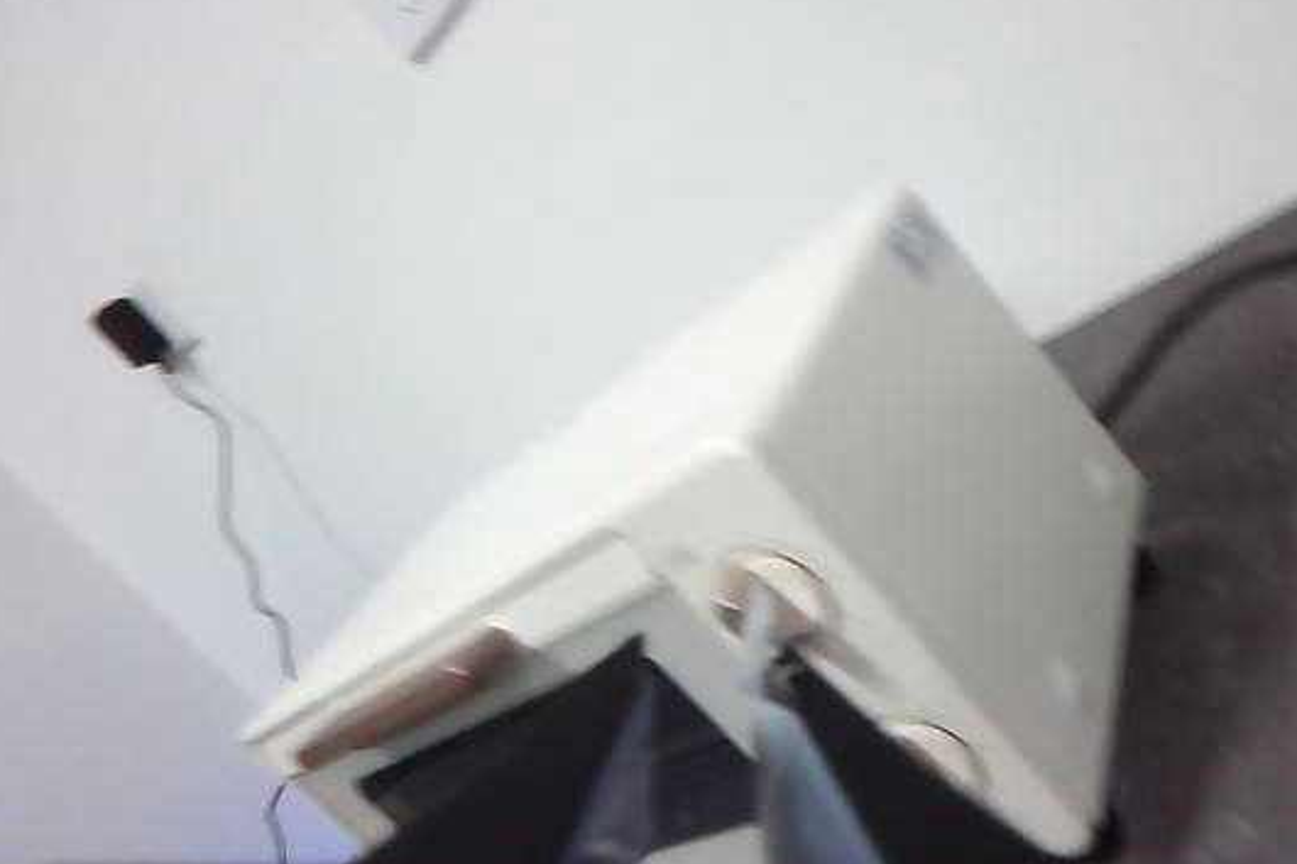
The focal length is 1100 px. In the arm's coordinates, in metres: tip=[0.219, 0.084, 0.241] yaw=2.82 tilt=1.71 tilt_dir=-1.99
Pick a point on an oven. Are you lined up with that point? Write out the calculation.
Oven: at (887, 502)
Spot straight below the gripper: below the picture
Offset right in the picture ≈ 0.026 m
Offset up in the picture ≈ 0.217 m
Picture right, in the arm's axes = (cos(yaw), sin(yaw)) = (cos(2.82), sin(2.82)) = (-0.949, 0.316)
Picture up, in the arm's axes = (-sin(yaw), cos(yaw)) = (-0.316, -0.949)
Move = offset right × picture right + offset up × picture up = 0.026 × (-0.949, 0.316) + 0.217 × (-0.316, -0.949) = (-0.093, -0.198) m
Goal = tip + move = (0.219, 0.084) + (-0.093, -0.198) = (0.126, -0.114) m
Length of the move = √((-0.093)² + (-0.198)²) = 0.219 m
Lined up (within 0.02 m)? 0.219 ≥ 0.02, so no
